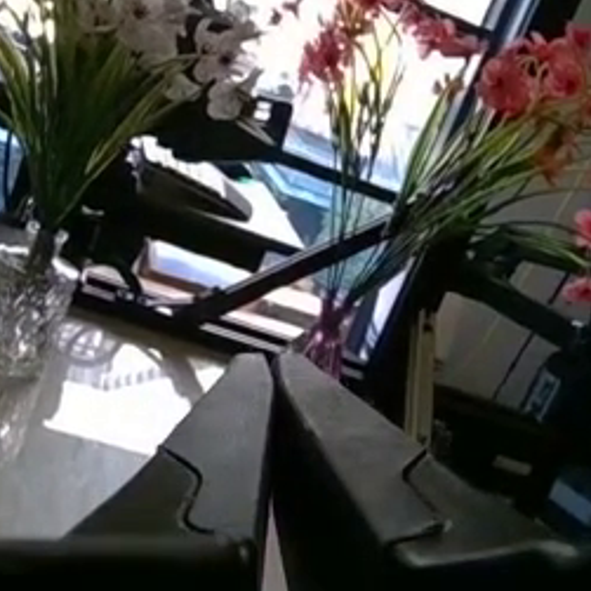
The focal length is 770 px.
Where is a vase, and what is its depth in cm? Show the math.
Position in the image: (31, 279)
Opposite edges: (0, 372), (47, 232)
Span in pixels = √((47 − 0)² + (372 − 232)²) = 148 px
Real span ≈ 11.2 cm
Depth = focal length × real span / span in pixels = 770 × 11.2 / 148 = 58.3 cm
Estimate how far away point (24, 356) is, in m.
0.573
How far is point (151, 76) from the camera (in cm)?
48.3
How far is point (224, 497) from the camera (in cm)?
6.4
